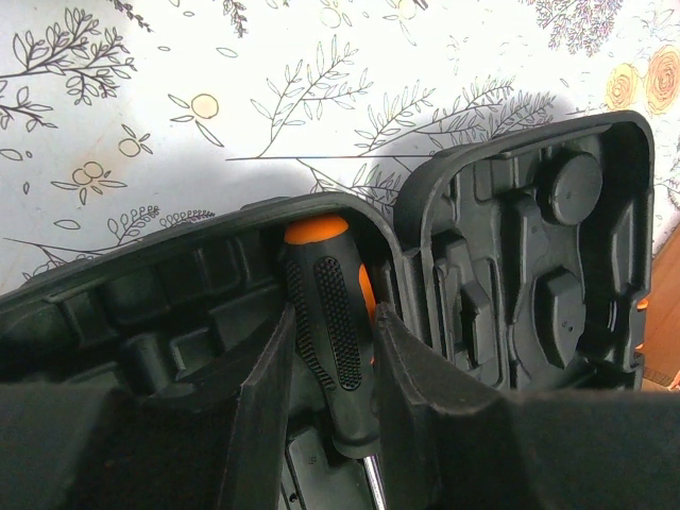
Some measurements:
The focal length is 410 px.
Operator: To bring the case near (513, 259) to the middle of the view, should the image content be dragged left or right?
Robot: left
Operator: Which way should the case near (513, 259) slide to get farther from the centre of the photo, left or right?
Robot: right
